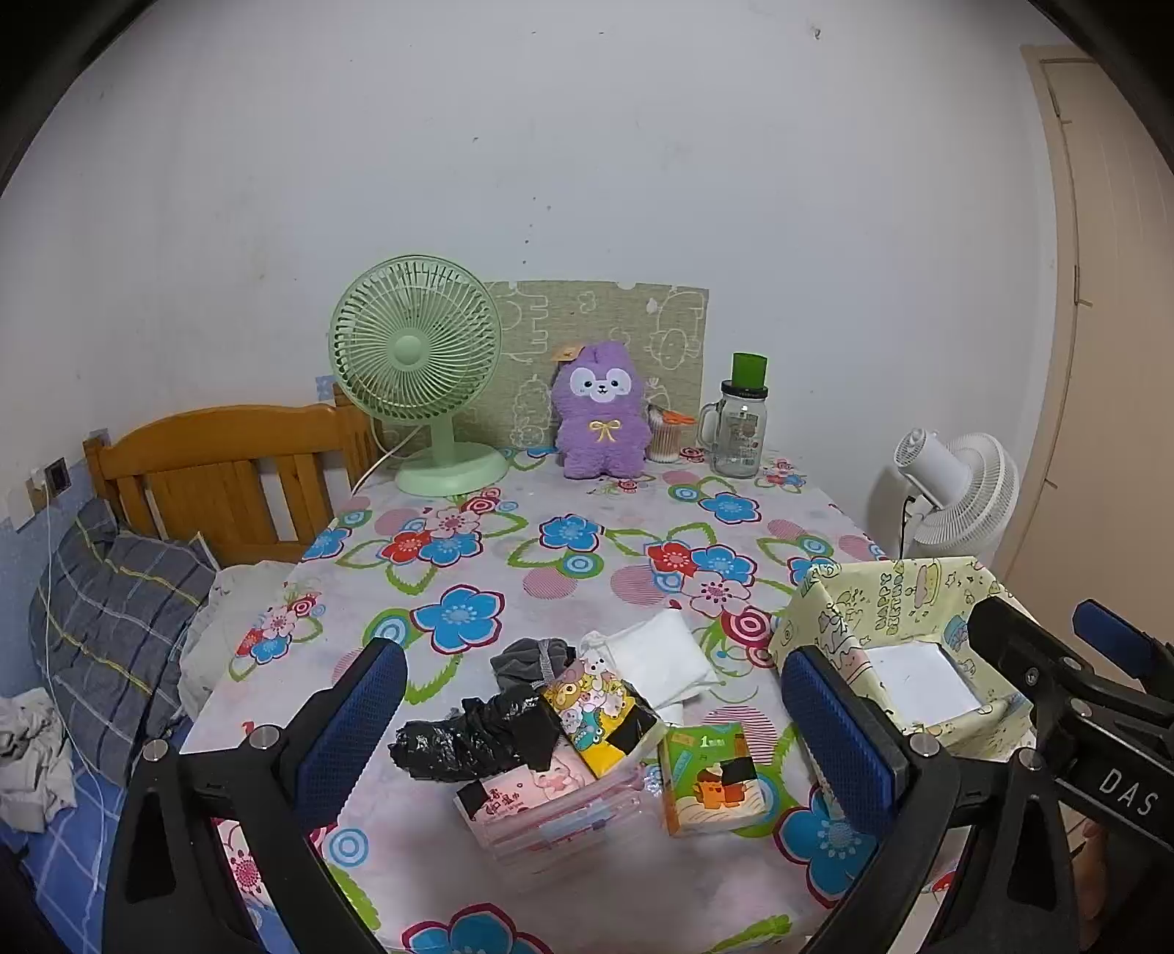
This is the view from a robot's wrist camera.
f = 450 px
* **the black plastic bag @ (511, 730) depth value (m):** 0.241
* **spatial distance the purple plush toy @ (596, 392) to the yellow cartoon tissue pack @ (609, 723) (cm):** 49.2
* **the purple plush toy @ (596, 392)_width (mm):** 123
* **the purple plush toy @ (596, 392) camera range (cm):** 64.0
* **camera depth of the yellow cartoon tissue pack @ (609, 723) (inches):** 9.9
